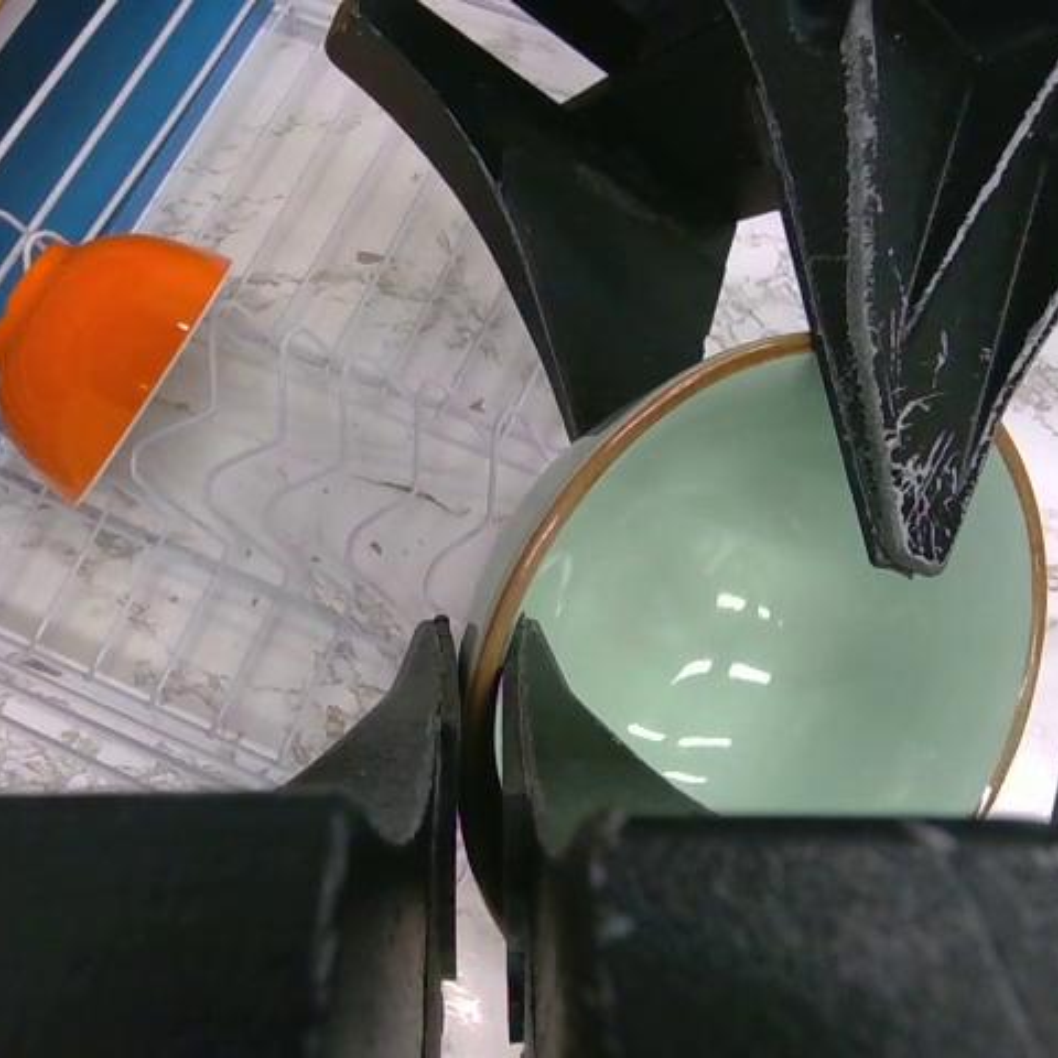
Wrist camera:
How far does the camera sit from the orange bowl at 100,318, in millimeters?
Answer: 302 mm
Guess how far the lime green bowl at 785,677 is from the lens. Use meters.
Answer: 0.180 m
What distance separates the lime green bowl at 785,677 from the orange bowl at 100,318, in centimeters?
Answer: 25.7 cm
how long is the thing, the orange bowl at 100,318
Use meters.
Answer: 0.093 m
